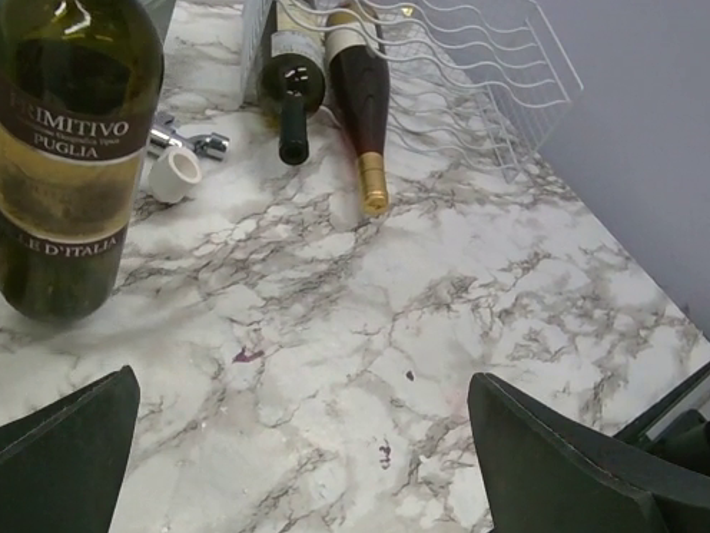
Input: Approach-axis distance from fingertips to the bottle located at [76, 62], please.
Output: 15.0 centimeters
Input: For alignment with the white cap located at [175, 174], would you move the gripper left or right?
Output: left
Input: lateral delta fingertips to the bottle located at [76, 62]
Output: 9.9 centimeters left
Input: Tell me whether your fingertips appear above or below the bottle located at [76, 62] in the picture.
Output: below
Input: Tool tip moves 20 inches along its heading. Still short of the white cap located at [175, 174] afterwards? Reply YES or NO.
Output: NO
